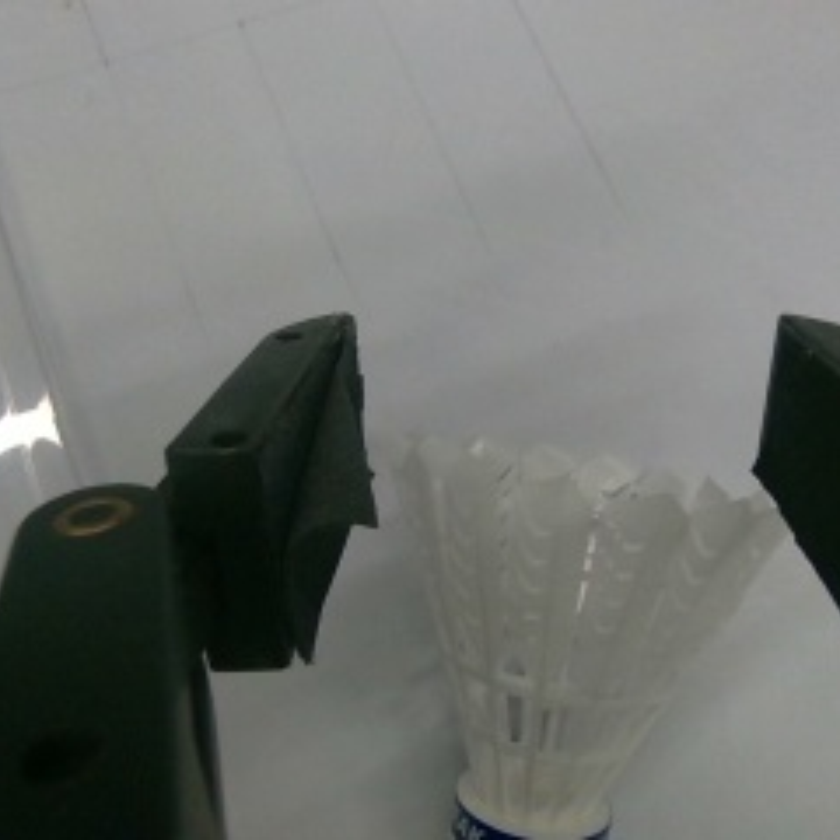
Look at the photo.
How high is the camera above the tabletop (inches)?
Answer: 6.0
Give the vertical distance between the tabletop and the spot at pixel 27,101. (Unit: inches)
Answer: 0.0
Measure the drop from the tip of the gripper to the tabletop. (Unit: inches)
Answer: 1.9
